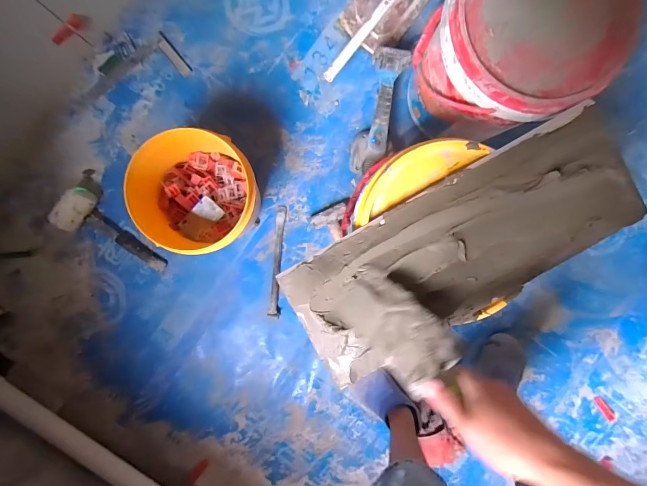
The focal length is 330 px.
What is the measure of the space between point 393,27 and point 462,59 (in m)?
0.361

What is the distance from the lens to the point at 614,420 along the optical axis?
0.908 m

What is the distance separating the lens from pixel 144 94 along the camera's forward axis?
2.847 ft

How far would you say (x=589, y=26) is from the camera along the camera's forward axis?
1.823ft

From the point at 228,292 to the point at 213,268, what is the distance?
79mm

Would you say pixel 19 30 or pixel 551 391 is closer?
pixel 19 30

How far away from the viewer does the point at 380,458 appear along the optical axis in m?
0.889

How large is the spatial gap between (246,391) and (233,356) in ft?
0.326

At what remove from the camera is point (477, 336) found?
0.902 meters

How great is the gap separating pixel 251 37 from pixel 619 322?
4.159ft

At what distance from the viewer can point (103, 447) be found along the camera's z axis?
2.846ft

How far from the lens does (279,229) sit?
0.873 metres

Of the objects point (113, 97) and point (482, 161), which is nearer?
point (482, 161)

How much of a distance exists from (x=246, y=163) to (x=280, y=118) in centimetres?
27.3

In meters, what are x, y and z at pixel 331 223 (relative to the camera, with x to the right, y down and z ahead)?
(0.021, -0.050, 0.854)

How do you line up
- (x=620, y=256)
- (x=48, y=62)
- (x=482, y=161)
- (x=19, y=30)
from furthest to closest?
(x=620, y=256), (x=48, y=62), (x=19, y=30), (x=482, y=161)

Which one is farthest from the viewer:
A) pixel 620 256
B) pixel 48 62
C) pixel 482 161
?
pixel 620 256

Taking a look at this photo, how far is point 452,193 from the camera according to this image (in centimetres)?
52.7

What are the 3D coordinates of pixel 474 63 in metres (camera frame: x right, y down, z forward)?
(0.250, -0.296, 0.540)

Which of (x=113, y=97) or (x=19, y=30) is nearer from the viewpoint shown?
(x=19, y=30)

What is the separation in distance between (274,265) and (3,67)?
28.75 inches

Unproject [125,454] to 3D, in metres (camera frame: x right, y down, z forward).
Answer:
(-0.531, 0.567, 0.877)

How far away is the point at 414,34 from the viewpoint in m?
0.846
